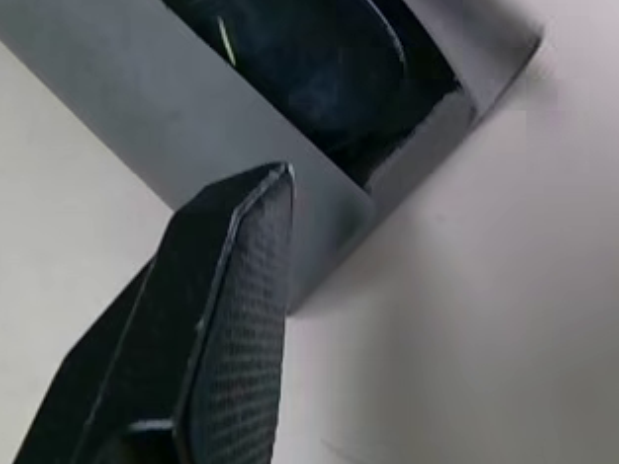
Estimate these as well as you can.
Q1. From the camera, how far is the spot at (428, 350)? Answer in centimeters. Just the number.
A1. 15.0

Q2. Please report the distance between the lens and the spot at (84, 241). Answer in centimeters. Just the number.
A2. 15.1

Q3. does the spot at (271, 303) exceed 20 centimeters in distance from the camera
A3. No

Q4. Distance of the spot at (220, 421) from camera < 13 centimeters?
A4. Yes

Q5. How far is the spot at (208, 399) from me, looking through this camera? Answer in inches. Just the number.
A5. 2.6

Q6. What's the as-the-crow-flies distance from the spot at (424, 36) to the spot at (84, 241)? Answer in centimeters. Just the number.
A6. 7.6

